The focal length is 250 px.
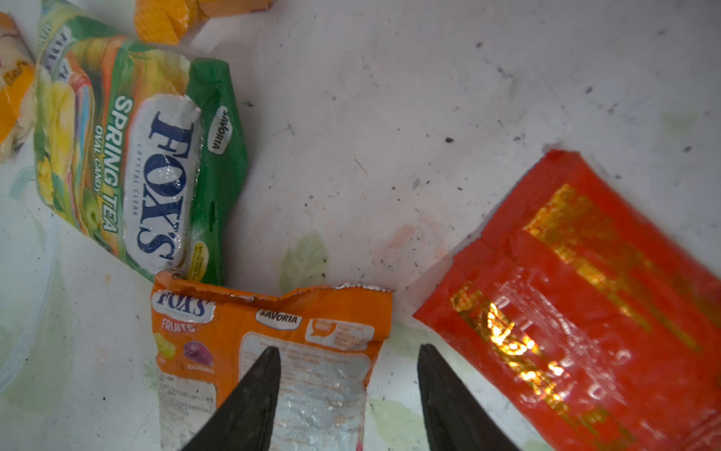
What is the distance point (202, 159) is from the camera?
0.134m

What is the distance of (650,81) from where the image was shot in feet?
0.294

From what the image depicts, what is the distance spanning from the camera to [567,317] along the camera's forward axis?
0.292 feet

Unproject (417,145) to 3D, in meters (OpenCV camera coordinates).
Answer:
(0.030, -0.031, 0.116)

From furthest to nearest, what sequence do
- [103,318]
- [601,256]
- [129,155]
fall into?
1. [103,318]
2. [129,155]
3. [601,256]

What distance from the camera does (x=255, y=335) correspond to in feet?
0.380

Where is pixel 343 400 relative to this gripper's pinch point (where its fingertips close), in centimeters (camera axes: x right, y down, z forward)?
(-0.3, 2.3, 1.5)

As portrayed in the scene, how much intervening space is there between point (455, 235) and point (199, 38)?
17.7cm

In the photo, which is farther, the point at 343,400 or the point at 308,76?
the point at 308,76

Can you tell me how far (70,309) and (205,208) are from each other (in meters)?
0.188

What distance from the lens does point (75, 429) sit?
222 millimetres

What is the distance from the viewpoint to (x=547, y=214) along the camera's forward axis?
9.2cm

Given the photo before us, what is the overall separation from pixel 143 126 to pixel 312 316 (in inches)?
4.70

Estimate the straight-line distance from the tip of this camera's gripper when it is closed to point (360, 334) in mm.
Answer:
15

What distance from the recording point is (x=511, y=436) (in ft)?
0.371

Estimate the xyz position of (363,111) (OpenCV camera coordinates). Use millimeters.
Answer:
(6, -48, 122)

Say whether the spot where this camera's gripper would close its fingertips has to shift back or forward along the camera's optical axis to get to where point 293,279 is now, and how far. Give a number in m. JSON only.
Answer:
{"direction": "forward", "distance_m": 0.048}

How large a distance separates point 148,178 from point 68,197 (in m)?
0.069

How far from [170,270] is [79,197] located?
0.216 feet

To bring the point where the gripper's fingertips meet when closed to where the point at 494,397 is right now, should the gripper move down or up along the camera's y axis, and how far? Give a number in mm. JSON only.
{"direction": "down", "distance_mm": 25}

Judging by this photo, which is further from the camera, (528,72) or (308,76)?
(308,76)

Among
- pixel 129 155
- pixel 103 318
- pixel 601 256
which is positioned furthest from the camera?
pixel 103 318

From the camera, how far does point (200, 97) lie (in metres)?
0.126

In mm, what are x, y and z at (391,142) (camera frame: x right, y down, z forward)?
(19, -33, 119)

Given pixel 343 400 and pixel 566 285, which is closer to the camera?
pixel 566 285

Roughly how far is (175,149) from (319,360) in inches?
4.64

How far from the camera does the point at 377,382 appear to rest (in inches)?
5.13
